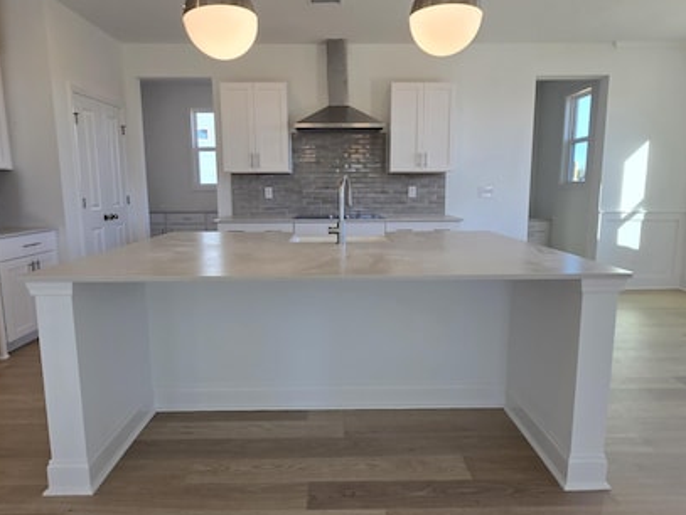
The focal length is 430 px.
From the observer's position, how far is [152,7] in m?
3.48

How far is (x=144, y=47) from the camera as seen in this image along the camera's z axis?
176 inches

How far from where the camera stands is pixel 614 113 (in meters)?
4.59

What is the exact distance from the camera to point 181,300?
2178 mm

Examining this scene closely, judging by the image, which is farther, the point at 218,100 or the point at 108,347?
the point at 218,100

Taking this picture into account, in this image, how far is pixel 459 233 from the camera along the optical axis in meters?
2.68

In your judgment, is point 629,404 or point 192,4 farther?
point 629,404

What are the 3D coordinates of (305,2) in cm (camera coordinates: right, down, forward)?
(-30, -209, 339)

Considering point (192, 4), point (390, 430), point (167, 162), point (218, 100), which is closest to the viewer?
point (192, 4)

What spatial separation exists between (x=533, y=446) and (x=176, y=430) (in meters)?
1.69

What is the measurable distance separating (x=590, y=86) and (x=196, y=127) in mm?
5302

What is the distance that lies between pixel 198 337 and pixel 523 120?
163 inches

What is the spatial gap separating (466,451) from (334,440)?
0.60 metres

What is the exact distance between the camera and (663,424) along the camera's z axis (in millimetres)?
2168

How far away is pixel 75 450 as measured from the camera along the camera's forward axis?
66.1 inches

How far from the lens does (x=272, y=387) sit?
228 cm

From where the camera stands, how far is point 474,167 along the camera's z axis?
15.6ft

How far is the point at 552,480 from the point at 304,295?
52.3 inches

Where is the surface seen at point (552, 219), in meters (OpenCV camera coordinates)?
(2.93, -0.55, 5.95)

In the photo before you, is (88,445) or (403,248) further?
(403,248)

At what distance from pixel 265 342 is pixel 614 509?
1.61 metres

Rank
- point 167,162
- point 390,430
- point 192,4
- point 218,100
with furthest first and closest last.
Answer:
point 167,162 > point 218,100 > point 390,430 > point 192,4

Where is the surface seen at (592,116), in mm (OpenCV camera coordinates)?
(2892, -1644, 4885)
